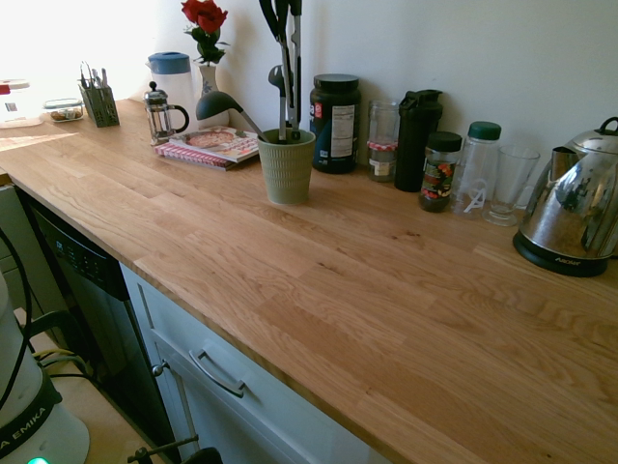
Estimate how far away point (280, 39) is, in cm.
71.6
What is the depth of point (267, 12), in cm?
68.5
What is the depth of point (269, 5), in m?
0.675
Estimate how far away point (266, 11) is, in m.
0.684
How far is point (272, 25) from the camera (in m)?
0.701
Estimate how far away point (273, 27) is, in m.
0.703
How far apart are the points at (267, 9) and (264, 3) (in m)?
0.011
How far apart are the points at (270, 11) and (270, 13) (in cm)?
0.3
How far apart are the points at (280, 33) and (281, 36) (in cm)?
0.5
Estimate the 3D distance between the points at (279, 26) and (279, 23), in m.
0.005
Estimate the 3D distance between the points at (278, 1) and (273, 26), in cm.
4.4
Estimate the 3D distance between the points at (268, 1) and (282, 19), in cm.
3.6
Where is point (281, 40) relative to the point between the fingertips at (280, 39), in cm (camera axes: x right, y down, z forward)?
0.3, 0.7, -1.1
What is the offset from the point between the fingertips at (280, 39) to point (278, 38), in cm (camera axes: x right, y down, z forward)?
-0.3, 0.4, -1.2
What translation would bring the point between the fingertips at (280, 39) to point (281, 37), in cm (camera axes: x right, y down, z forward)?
0.3, 0.4, -1.5
